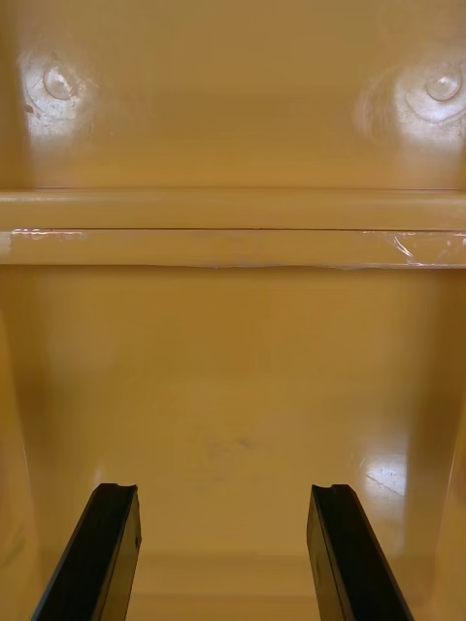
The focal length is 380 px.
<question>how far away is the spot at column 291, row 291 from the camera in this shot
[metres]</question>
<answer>~0.235 metres.</answer>
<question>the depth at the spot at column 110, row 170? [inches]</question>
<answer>~8.6 inches.</answer>
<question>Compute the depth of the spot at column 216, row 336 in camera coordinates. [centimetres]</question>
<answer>~24.2 centimetres.</answer>
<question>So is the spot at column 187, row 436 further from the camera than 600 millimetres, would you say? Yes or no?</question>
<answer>No.</answer>
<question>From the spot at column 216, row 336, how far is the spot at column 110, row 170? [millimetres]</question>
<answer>~116 millimetres.</answer>
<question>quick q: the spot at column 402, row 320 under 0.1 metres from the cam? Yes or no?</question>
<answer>No.</answer>
